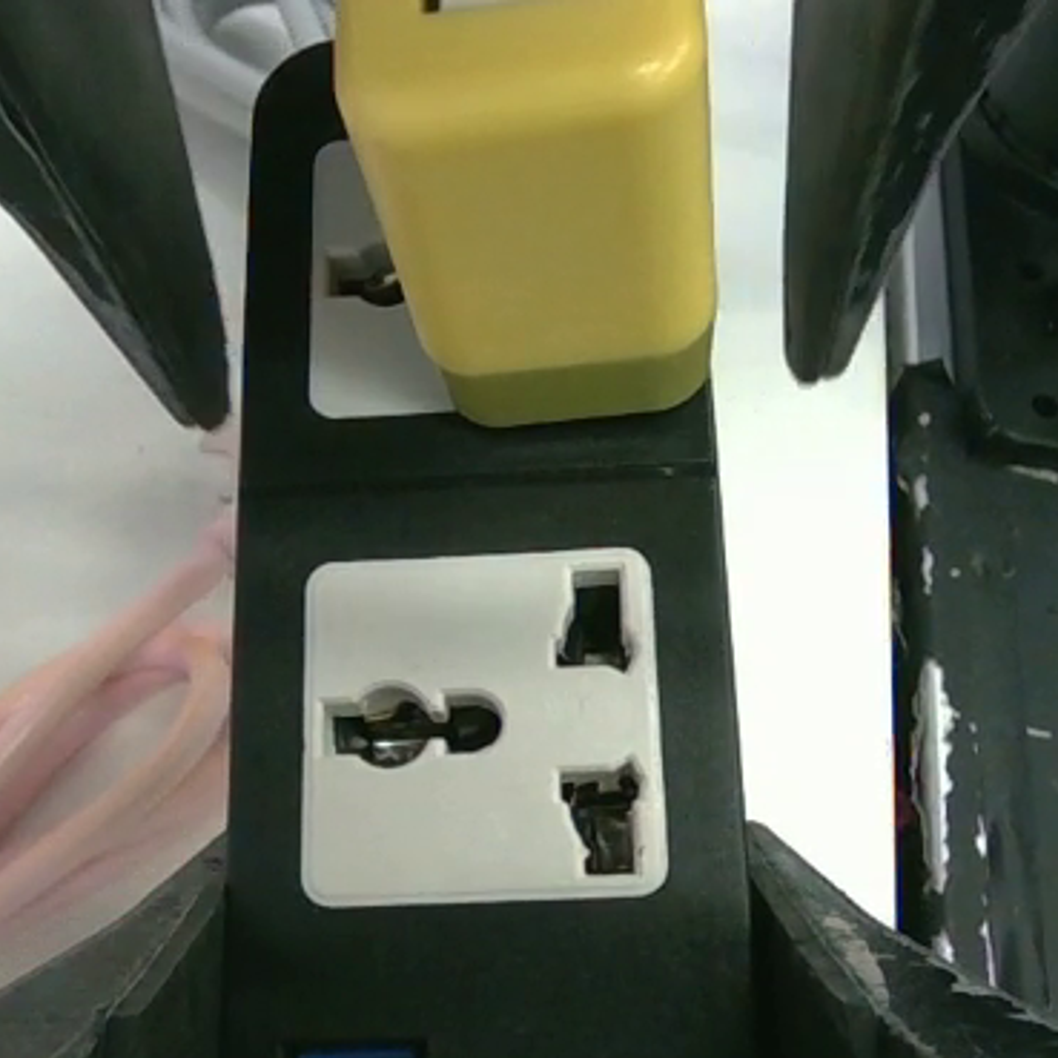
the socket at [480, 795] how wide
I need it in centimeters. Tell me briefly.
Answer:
3.3 centimetres wide.
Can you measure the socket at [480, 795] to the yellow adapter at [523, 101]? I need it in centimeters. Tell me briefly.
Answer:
Estimated: 5.9 centimetres.
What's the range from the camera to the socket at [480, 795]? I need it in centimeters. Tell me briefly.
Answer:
11.5 centimetres, roughly.
